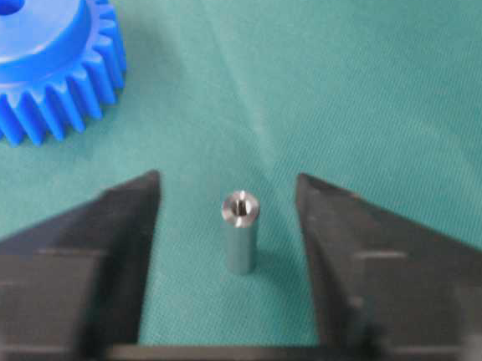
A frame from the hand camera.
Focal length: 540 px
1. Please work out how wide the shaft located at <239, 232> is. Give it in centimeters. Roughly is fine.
1 centimeter
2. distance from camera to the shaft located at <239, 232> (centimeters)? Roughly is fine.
17 centimeters
